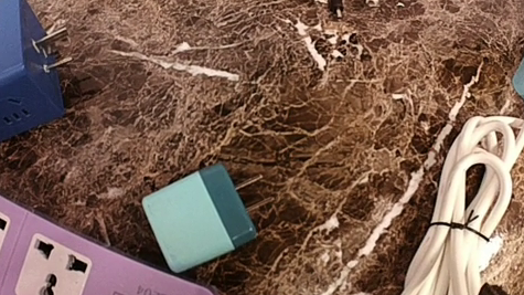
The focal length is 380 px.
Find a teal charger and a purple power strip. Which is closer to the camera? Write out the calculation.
Teal charger: pixel (198, 216), depth ≈ 16.9 cm
Purple power strip: pixel (50, 272), depth ≈ 14.6 cm
Comparison: 14.6 < 16.9
Answer: purple power strip
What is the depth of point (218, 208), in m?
0.17
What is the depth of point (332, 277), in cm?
19.2
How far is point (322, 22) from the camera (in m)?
0.25
